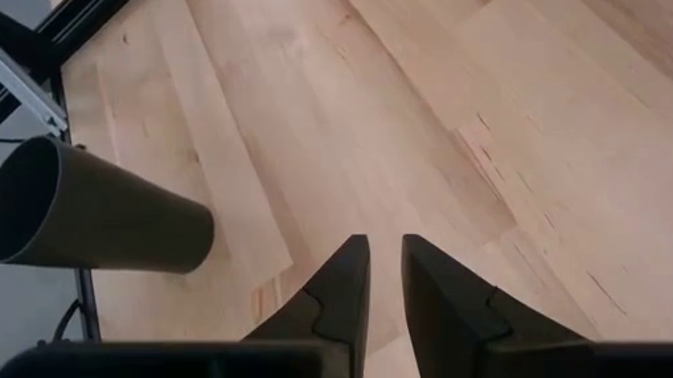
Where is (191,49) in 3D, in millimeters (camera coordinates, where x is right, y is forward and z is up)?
(-147, 435, 142)

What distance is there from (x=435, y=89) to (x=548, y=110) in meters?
0.07

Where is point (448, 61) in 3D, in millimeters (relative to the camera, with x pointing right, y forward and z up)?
(78, 294, 89)

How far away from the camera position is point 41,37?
527 millimetres

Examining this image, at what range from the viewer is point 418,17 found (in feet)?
1.04

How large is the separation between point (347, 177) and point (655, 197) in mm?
183

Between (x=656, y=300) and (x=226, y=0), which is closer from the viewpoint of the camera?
(x=656, y=300)

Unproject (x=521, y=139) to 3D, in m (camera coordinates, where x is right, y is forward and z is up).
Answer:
(0.113, 0.257, 0.030)

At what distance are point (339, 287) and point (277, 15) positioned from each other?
1.199 feet

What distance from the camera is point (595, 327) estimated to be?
0.703 ft

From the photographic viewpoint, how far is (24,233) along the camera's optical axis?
27.8 centimetres

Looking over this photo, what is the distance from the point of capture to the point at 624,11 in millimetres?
249

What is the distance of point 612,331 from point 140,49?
19.63 inches

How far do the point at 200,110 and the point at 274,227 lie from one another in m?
0.15

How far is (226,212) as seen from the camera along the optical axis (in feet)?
1.15

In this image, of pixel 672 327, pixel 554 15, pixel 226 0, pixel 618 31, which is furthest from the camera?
pixel 226 0

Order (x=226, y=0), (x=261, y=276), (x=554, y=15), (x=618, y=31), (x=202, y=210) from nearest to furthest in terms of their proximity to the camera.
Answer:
(x=618, y=31) < (x=554, y=15) < (x=261, y=276) < (x=202, y=210) < (x=226, y=0)

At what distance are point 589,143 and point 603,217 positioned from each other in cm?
4.3

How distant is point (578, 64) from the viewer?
9.98 inches

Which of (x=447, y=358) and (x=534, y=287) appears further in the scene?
(x=534, y=287)

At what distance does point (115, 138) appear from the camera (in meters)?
0.45

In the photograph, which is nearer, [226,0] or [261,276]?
[261,276]

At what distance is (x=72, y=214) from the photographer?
9.56 inches
